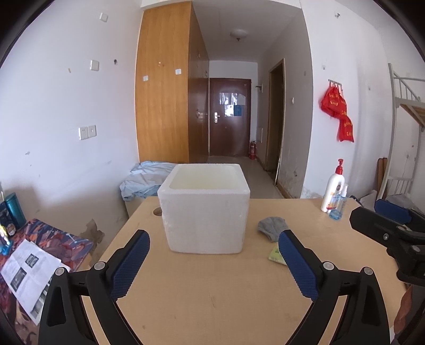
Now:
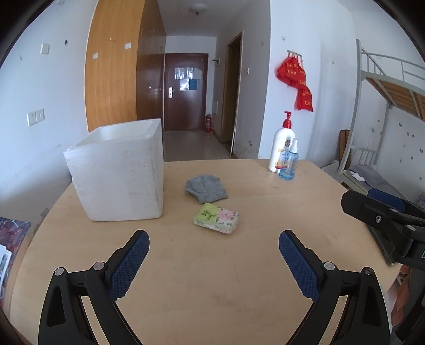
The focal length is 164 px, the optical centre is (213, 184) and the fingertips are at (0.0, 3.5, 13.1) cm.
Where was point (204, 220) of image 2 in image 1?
[278, 256]
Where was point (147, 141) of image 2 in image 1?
[246, 195]
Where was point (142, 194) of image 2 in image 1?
[231, 236]
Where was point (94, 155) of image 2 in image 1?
[194, 201]
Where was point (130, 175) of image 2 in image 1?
[224, 220]
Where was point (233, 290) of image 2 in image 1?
[300, 310]
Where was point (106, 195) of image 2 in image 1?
[196, 233]
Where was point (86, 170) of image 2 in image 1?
[182, 211]
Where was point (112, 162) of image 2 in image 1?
[211, 209]
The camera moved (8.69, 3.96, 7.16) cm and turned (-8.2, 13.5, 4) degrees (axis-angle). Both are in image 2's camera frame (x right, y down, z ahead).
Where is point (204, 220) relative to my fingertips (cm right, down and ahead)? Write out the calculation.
Match in image 1: (278, 256)
Lens distortion: too large to triangulate
Depth by eye ≈ 28.4 cm
Right of the camera = (x - centre x) × depth / focal length = (204 - 213) × 28.4 / 164 = -1.6 cm
Down from the camera = (y - centre y) × depth / focal length = (220 - 184) × 28.4 / 164 = 6.2 cm
From the fingertips = (right, down, depth) - fingertips = (-1.6, 6.2, 28.4) - (0.0, 3.5, 13.1) = (-1.6, 2.7, 15.3) cm
If I closed now, would that point be between the fingertips? no
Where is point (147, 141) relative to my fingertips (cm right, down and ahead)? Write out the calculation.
Match in image 1: (246, 195)
Lens distortion: too large to triangulate
Depth by eye ≈ 22.0 cm
Right of the camera ≈ -9.8 cm
Down from the camera ≈ -6.4 cm
From the fingertips = (right, down, depth) - fingertips = (-9.8, -6.4, 22.0) - (0.0, 3.5, 13.1) = (-9.8, -9.9, 8.9) cm
If I closed now, would that point be between the fingertips? no
